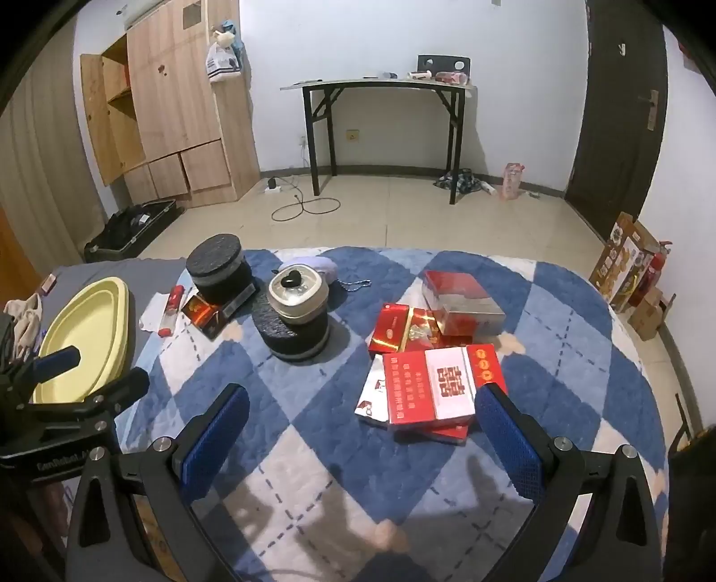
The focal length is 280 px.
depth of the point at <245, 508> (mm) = 183
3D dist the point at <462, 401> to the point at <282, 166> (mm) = 2059
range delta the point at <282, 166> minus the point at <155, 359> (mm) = 1523
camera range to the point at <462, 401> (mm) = 195
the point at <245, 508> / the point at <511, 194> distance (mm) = 1924
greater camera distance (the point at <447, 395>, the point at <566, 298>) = point at <566, 298>
